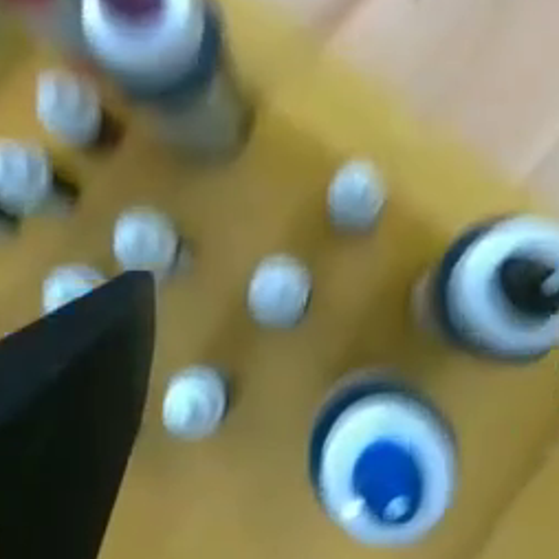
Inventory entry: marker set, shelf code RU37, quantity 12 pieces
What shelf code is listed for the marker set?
RU37
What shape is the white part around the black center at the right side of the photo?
A round ring
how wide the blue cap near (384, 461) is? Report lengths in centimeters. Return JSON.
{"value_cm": 1.5}
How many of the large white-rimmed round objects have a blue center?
One of them has a blue center.
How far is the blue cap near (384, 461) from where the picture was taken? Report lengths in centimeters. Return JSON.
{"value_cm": 14.4}
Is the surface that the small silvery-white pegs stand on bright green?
No, that surface is yellowish-brown.
